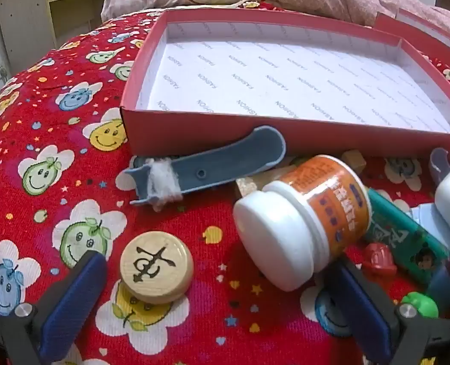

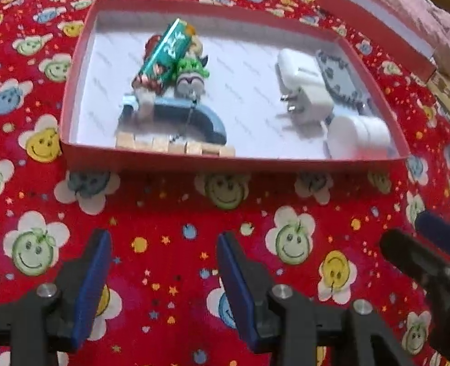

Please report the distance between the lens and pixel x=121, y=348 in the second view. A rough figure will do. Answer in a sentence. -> The camera is separated from pixel x=121, y=348 in the second view by 12 cm.
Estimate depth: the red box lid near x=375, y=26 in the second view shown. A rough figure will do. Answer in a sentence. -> The red box lid near x=375, y=26 in the second view shown is at a depth of 42 cm.
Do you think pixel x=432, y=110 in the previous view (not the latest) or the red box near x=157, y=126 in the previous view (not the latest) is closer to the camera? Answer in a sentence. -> Between pixel x=432, y=110 in the previous view (not the latest) and the red box near x=157, y=126 in the previous view (not the latest), the one closer to the camera is the red box near x=157, y=126 in the previous view (not the latest).
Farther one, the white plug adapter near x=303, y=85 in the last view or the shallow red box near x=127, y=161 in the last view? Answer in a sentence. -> Measured from the camera, the farther of the white plug adapter near x=303, y=85 in the last view and the shallow red box near x=127, y=161 in the last view is the white plug adapter.
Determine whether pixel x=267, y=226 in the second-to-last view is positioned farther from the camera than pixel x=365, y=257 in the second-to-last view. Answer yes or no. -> No.
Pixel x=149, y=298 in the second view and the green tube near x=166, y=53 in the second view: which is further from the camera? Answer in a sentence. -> Ranking pixel x=149, y=298 in the second view and the green tube near x=166, y=53 in the second view by depth, the farther comes out as the green tube near x=166, y=53 in the second view.
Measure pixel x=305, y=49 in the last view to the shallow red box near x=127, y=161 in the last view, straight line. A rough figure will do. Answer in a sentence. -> The direct distance between pixel x=305, y=49 in the last view and the shallow red box near x=127, y=161 in the last view works out to 25 cm.
